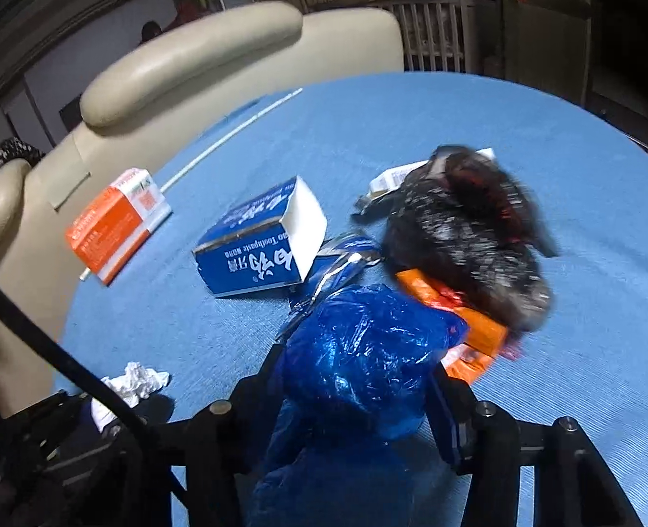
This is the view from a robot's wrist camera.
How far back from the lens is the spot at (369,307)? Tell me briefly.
About 11.2 cm from the camera.
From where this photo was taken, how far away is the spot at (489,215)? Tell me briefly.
It's about 13.7 cm away.
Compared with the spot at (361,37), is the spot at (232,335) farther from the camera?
no
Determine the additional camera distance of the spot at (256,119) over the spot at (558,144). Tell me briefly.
My estimate is 25.2 cm.
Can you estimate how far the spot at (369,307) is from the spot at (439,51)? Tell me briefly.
That's roughly 213.4 cm.
